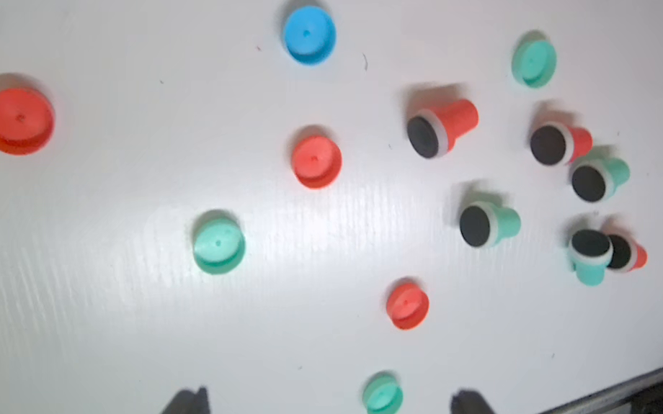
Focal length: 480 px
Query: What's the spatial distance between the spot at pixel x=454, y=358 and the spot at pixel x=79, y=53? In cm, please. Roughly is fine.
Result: 29 cm.
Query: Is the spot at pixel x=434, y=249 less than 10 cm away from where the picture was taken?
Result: Nope.
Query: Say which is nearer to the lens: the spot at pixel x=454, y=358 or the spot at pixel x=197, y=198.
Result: The spot at pixel x=197, y=198.
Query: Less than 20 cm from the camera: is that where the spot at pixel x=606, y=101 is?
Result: Nope.
